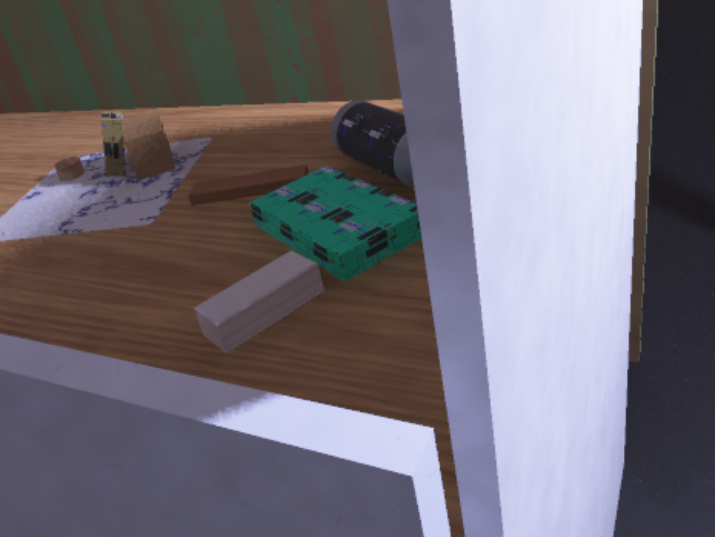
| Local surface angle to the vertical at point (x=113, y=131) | 0° |
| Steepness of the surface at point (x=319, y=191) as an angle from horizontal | 0° |
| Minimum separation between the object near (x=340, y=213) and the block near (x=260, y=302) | 2 centimeters |
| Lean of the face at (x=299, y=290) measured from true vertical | 0° |
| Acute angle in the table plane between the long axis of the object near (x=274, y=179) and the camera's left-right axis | 1° |
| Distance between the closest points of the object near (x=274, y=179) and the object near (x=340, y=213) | 3 centimeters |
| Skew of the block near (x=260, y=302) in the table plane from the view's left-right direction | 42° |
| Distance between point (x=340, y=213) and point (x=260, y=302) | 15 centimeters |
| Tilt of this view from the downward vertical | 57° |
